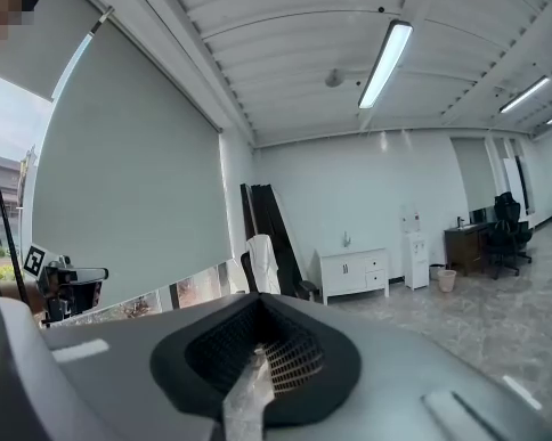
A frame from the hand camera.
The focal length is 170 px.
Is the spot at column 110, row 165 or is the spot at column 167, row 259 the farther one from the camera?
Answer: The spot at column 167, row 259
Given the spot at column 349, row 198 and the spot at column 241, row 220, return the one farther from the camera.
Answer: The spot at column 349, row 198
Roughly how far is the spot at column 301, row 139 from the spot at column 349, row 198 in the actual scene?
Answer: ~1.37 m
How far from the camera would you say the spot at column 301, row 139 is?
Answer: ~2.92 m
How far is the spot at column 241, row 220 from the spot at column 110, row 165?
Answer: ~1.51 m
